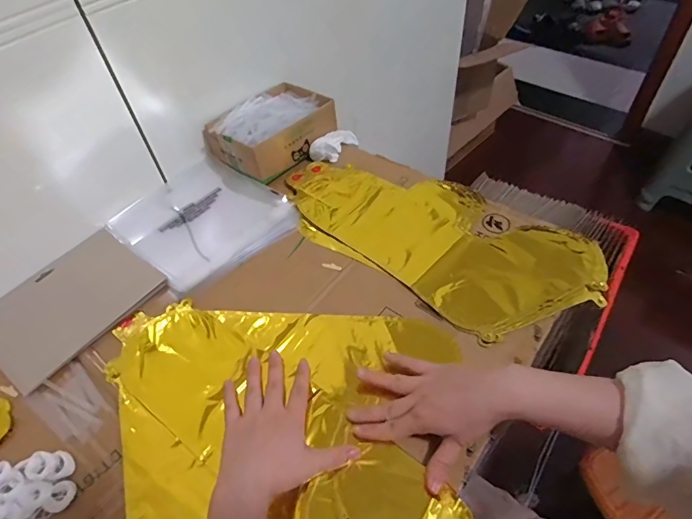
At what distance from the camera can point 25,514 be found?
39.9 centimetres

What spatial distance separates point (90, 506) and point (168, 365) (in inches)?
5.74

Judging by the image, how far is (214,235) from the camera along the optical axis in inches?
32.02

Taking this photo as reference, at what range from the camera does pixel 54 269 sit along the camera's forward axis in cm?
60.4

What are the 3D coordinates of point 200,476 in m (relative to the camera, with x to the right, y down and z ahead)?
(-0.140, 0.210, 0.418)

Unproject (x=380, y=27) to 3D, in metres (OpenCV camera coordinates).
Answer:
(0.112, -0.745, 1.391)

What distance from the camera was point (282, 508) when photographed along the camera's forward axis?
0.400 m

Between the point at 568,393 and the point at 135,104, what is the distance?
642 millimetres

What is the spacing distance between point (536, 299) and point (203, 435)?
40.9cm

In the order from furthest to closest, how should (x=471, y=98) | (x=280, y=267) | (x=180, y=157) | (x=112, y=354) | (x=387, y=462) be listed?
(x=471, y=98) > (x=180, y=157) > (x=280, y=267) > (x=112, y=354) > (x=387, y=462)

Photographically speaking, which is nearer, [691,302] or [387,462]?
[387,462]

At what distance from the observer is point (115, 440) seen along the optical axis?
0.445 m

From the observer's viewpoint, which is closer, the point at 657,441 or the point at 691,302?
the point at 657,441

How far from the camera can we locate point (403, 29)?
4.457 feet

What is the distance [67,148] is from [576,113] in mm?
2448

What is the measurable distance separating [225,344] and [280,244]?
0.557ft

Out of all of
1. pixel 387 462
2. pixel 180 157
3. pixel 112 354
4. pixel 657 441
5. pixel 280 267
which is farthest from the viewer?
pixel 180 157

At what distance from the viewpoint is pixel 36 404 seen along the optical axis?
47.3 centimetres

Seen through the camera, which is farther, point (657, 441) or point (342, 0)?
point (342, 0)

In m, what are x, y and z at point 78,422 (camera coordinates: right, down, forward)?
(-0.282, 0.172, 0.456)

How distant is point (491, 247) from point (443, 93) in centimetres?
104.9

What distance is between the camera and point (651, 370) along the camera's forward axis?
1.259 ft

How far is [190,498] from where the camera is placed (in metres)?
0.404
